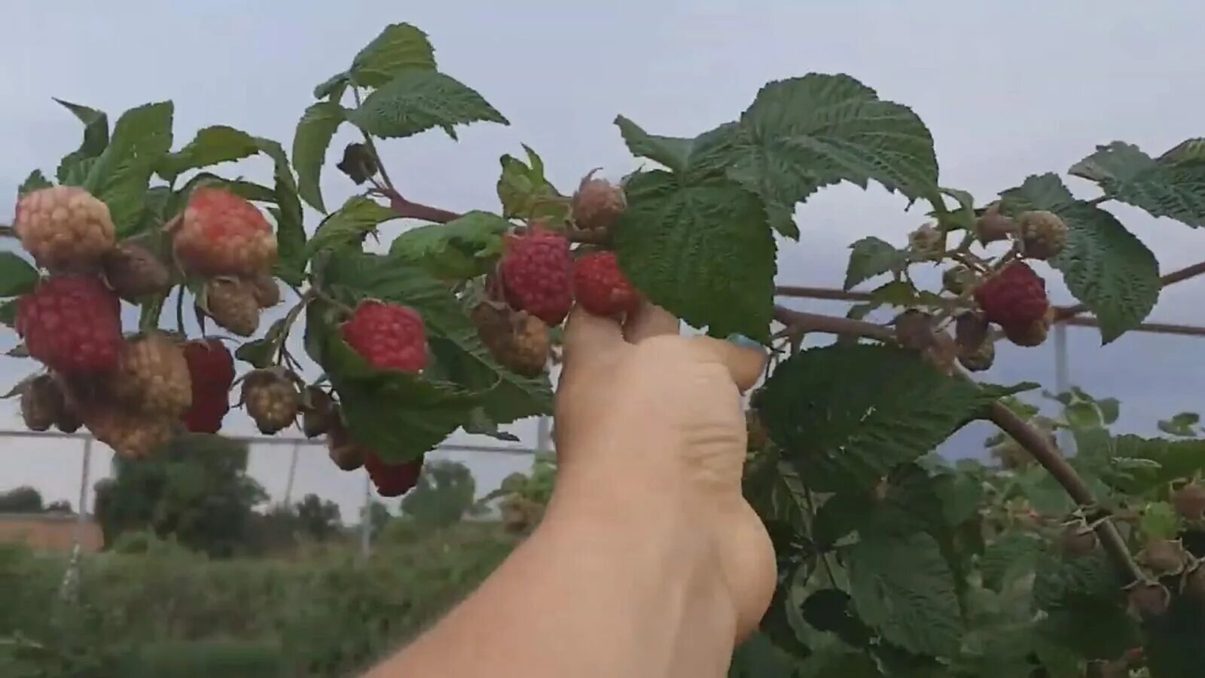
Input: Range to the green leaf at (861, 413)? Report lengths in meters. A rough figure will do. Leave out the unit.
Output: 0.60
Input: Which is nearer to us in this shot, point (664, 351) or the branch at (998, 419)?
Output: point (664, 351)
Input: Of the two, point (678, 300) and point (1095, 258), which one is farther back?
Output: point (1095, 258)
